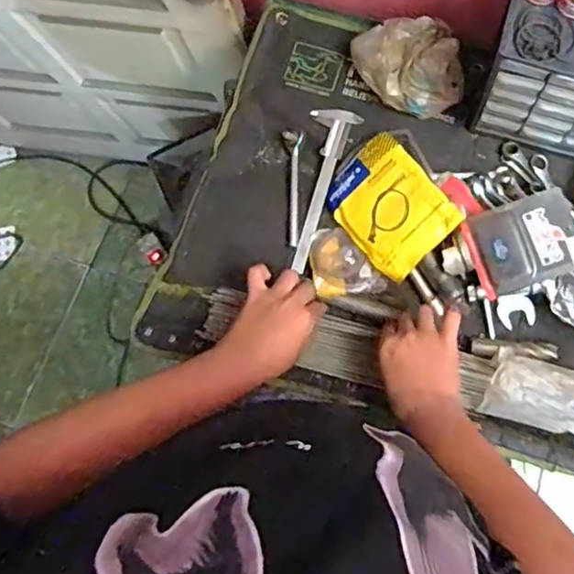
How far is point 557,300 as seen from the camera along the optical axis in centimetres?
70.4

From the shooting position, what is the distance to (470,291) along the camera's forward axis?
73.3 centimetres

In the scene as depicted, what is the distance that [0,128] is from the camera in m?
1.642

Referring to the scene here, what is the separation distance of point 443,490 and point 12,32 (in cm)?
98.8

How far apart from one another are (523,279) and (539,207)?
0.296 ft

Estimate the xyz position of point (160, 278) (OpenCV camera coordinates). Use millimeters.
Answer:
(-150, -17, 791)

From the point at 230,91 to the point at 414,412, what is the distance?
0.475m

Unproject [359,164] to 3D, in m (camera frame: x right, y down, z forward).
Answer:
(0.097, -0.161, 0.766)

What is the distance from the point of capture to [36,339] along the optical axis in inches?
63.44

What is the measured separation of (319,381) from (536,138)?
0.413m

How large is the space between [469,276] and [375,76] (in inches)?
11.49

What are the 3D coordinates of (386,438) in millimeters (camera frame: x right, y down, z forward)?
(81, 112, 491)

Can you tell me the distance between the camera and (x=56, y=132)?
1.579m

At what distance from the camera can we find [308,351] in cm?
73.2

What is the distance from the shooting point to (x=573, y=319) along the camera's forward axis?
69.4cm

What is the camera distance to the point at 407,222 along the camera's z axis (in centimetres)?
71.9

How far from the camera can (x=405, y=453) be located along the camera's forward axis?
482mm

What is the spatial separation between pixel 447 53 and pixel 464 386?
1.341 feet
